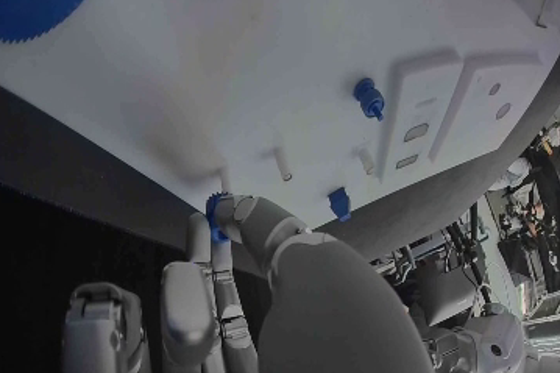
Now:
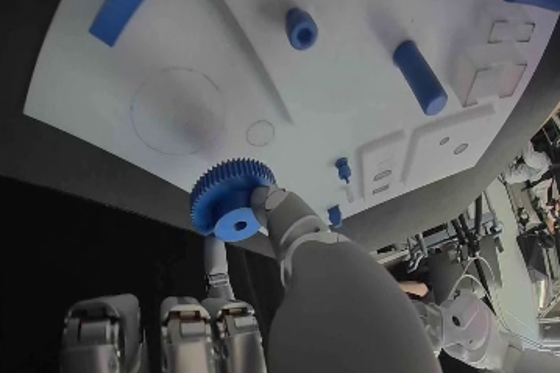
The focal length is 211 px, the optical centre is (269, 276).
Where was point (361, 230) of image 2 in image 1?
[363, 232]
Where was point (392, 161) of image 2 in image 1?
[434, 105]
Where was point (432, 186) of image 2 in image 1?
[451, 174]
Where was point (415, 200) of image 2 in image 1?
[428, 193]
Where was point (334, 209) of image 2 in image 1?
[339, 194]
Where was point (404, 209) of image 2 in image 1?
[413, 206]
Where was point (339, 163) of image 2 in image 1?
[363, 85]
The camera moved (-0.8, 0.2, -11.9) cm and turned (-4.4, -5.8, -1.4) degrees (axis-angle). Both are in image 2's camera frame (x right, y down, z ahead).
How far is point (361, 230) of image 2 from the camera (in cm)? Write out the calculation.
Match in image 1: (363, 232)
Lens distortion: too large to triangulate
Depth ≈ 45.1 cm
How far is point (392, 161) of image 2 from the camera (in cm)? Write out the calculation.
Match in image 1: (434, 105)
Lens distortion: too large to triangulate
Depth ≈ 20.6 cm
